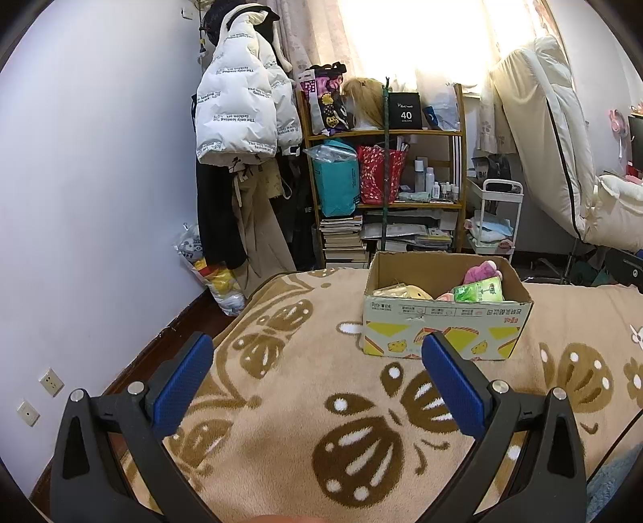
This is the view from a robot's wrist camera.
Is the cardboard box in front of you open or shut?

It is open.

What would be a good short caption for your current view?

Cluttered bedroom seen past gripper jaws

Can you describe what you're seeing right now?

A bedroom with a cardboard box of small items on a patterned blanket, a cluttered shelf by a bright window, and clothes hanging by the wall.

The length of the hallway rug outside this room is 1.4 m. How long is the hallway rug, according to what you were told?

1.4 m

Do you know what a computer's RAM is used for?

It temporarily holds the data and programs the computer is actively using.

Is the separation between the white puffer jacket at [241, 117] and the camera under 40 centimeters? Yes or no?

no

